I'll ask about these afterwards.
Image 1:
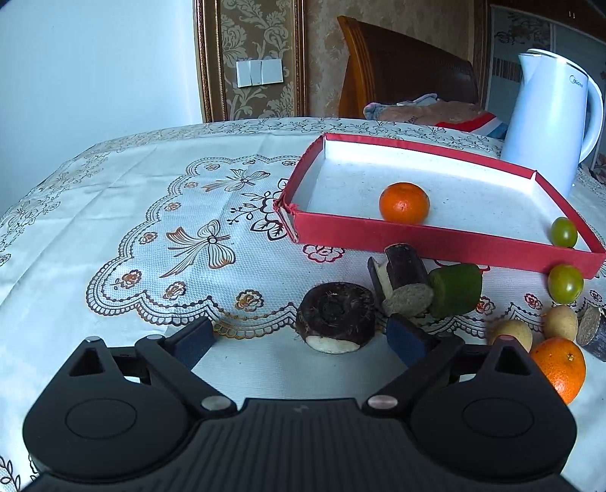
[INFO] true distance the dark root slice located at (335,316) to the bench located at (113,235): 22.3 cm.
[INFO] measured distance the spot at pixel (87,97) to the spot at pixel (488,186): 95.5 cm.
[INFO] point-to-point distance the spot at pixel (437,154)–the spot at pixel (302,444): 36.0 cm.
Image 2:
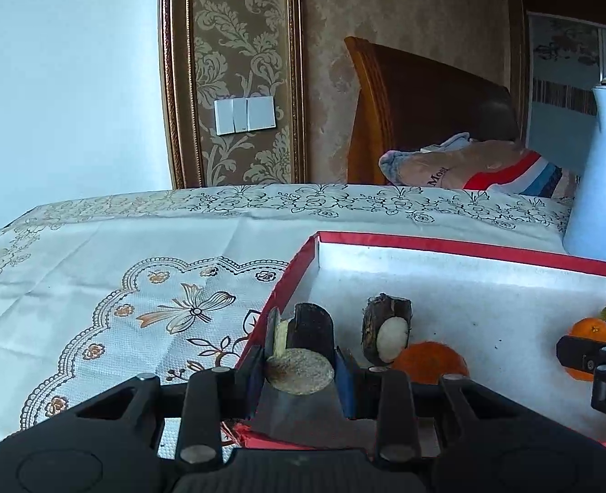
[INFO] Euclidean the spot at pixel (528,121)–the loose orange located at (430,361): 364.1 cm.
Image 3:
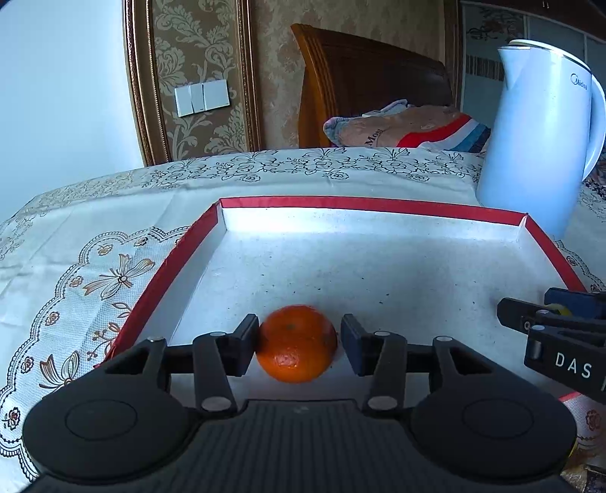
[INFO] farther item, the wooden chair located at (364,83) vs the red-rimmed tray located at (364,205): The wooden chair.
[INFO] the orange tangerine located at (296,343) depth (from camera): 13.2 cm.
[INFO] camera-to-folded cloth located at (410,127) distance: 99.1 cm.
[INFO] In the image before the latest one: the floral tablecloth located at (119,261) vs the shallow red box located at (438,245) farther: The floral tablecloth.
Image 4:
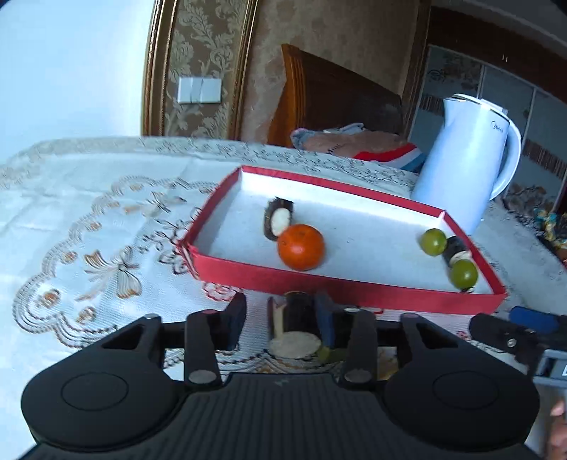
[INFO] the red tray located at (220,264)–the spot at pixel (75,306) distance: 12.2 cm.
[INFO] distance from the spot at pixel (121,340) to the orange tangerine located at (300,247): 16.6 cm.
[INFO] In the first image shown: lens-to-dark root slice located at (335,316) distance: 13.9 cm.
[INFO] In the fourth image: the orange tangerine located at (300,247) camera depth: 22.1 cm.
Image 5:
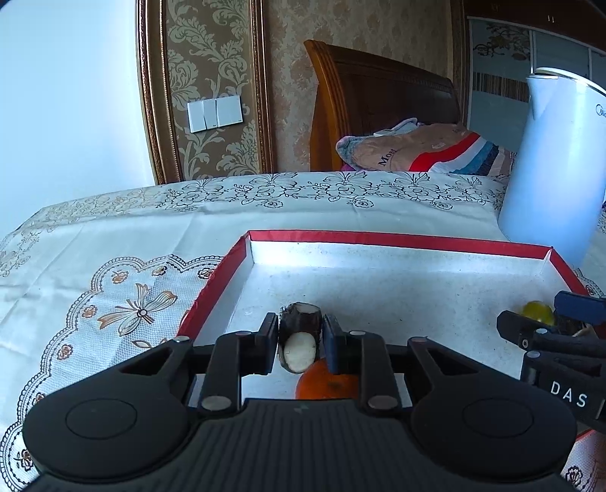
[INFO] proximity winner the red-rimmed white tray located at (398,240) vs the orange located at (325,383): The orange.
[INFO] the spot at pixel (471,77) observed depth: 240.0 cm.
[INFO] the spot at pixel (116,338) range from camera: 18.4 cm.
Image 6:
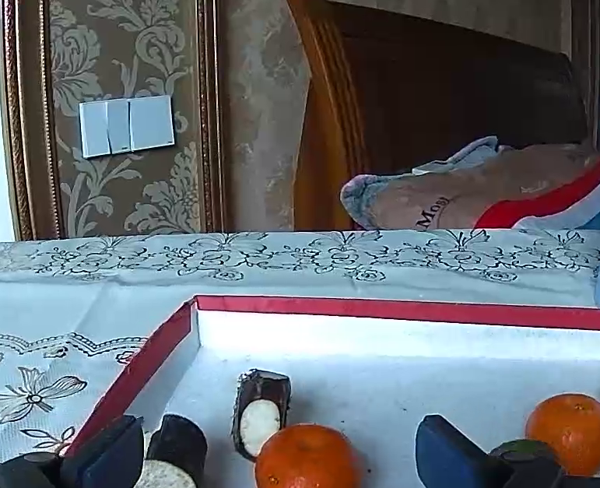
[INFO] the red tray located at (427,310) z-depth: 35.1 cm.
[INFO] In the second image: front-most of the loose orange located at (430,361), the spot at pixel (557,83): The loose orange located at (430,361).
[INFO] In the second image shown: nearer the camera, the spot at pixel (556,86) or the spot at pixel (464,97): The spot at pixel (464,97).
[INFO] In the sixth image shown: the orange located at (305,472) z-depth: 21.1 cm.
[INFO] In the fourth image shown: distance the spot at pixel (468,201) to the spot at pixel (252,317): 39.9 cm.
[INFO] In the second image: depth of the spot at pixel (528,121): 272.3 cm.
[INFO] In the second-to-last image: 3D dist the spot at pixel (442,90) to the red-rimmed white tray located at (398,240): 215.9 cm.
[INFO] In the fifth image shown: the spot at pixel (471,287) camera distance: 21.8 cm.
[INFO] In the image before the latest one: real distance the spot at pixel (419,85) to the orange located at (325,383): 185.6 cm.
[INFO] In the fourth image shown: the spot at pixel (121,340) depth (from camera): 7.4 cm.
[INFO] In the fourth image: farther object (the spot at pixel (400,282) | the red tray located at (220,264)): The spot at pixel (400,282).
